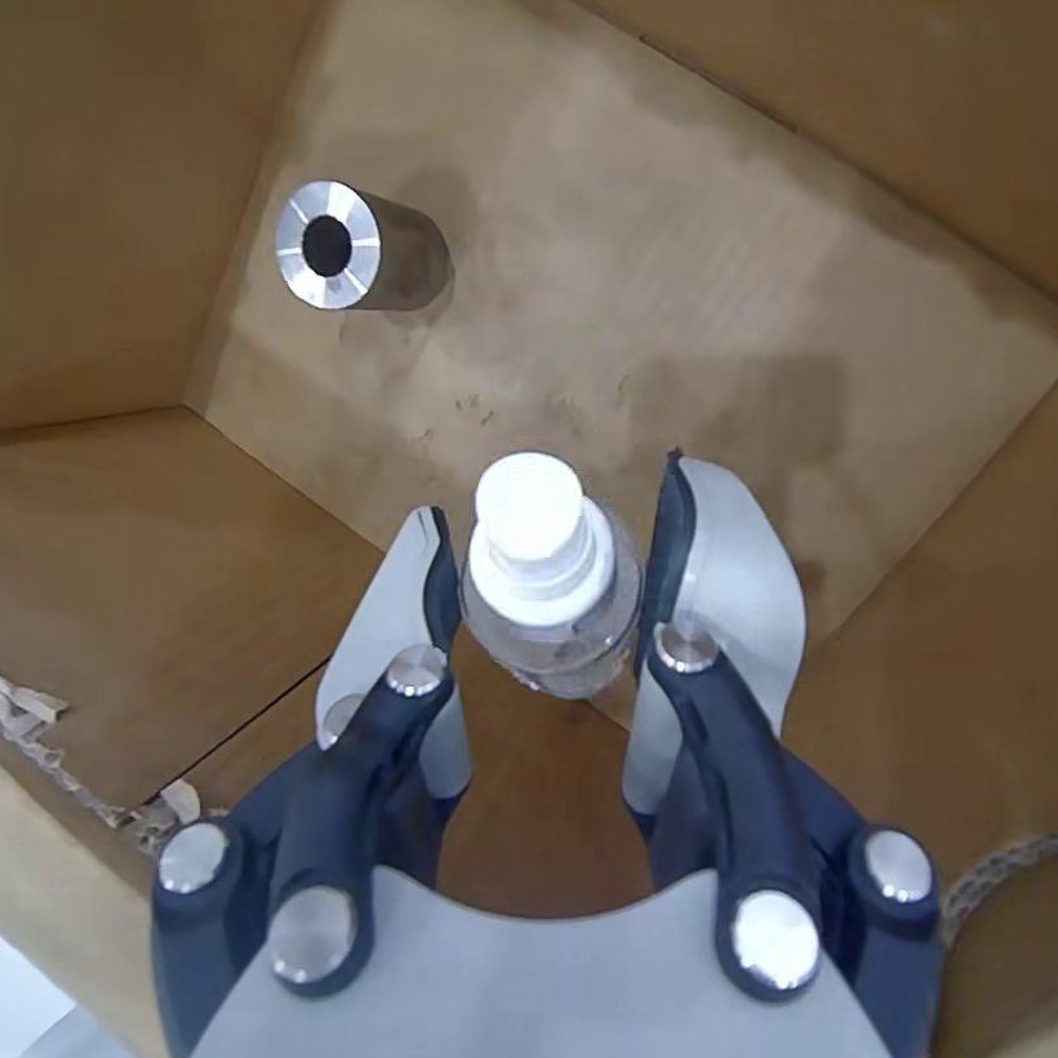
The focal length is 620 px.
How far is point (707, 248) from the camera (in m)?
0.20
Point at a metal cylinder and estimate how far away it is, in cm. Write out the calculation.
Position in the image: (349, 250)
Edge pixels: (277, 226), (443, 287)
Apparent size = √((443 - 277)² + (287 - 226)²) = 177 px
Physical size ≈ 5.8 cm
Depth = focal length × physical size / apparent size = 620 × 5.8 / 177 = 20.3 cm
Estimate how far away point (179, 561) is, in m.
0.21
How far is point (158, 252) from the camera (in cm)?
22.4
